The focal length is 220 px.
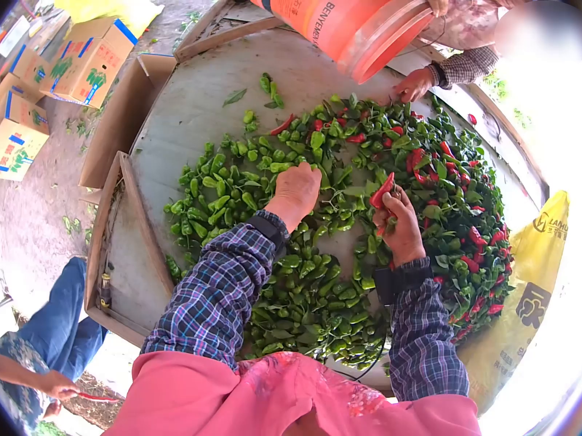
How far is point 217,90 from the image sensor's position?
18.25 inches

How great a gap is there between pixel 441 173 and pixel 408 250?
0.23m

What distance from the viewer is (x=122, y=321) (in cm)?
40.7

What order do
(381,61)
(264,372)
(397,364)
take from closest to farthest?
1. (264,372)
2. (397,364)
3. (381,61)

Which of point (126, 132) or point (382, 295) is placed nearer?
point (382, 295)

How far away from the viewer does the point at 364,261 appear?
1.597ft

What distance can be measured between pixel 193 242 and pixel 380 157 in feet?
1.55

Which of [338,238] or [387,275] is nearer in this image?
[387,275]

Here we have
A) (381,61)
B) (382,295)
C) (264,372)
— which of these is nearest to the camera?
(264,372)

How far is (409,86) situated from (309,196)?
1.410 feet

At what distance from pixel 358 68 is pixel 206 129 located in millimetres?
352

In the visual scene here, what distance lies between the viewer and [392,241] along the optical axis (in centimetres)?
37.7

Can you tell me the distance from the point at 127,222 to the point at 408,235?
599 mm

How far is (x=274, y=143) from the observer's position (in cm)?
48.2

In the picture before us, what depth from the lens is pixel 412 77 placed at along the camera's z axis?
0.45 m

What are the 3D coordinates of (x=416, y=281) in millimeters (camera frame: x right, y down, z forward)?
(214, 109, 327)

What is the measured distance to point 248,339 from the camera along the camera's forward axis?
0.45 metres

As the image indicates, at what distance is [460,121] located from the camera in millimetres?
562

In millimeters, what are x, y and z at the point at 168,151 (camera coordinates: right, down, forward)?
(-285, -156, 448)

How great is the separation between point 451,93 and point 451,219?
0.49 meters

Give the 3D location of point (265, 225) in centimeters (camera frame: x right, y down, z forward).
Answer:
(-3.7, 1.1, 32.1)

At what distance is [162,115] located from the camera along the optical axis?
448mm
